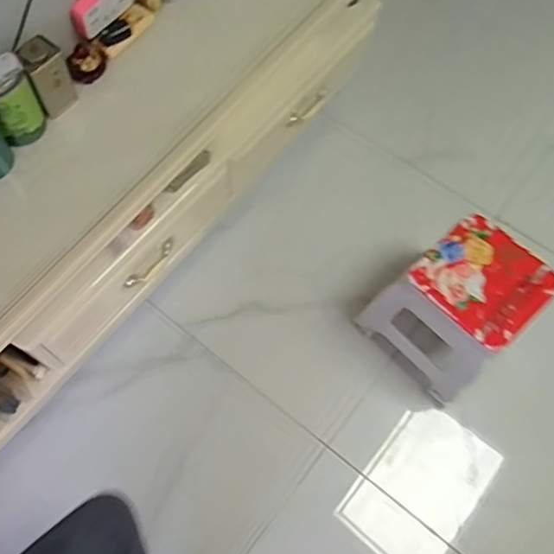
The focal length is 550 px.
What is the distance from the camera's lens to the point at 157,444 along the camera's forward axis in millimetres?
1251

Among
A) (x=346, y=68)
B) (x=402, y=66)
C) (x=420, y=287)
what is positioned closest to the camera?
(x=420, y=287)

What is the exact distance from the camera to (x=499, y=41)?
1944 millimetres

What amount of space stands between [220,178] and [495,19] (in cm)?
126.4

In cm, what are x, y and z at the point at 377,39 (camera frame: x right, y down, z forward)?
(33.2, -80.1, 192.4)

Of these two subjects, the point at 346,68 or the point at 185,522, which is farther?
the point at 346,68

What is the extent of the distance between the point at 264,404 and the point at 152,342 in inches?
12.30

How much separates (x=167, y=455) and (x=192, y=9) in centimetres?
102.6

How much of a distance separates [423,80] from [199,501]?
146.3 centimetres

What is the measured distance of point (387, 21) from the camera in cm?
194.8

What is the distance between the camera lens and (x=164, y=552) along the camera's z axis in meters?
1.153

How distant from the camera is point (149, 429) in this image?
4.136ft

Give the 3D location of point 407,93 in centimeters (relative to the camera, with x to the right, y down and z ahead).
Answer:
(41.0, -58.2, 182.2)

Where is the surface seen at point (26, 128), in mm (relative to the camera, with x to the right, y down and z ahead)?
(-480, -284, 1014)

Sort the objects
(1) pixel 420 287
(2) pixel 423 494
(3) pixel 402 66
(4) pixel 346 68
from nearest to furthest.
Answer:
(1) pixel 420 287 < (2) pixel 423 494 < (4) pixel 346 68 < (3) pixel 402 66

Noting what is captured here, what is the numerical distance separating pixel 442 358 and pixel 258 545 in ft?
1.992

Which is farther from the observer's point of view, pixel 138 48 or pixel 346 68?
pixel 346 68

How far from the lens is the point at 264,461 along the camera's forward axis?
1269mm

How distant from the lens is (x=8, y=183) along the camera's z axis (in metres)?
1.034

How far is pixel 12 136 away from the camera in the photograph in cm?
100.4

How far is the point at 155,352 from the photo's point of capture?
52.41 inches

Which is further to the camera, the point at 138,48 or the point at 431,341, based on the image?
the point at 431,341

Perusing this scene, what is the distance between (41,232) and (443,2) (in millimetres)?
1647
